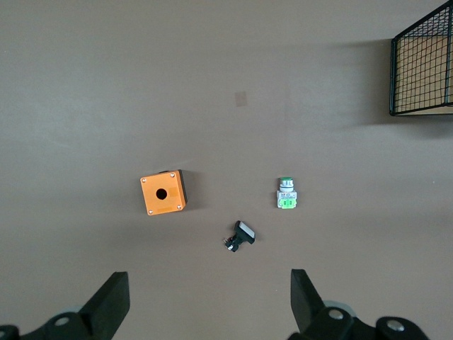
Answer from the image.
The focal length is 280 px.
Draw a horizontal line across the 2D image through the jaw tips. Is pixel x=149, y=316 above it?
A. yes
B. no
B
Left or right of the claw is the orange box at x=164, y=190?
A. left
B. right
A
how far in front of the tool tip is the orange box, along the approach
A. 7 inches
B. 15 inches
B
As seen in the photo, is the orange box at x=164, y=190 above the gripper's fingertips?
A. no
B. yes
B
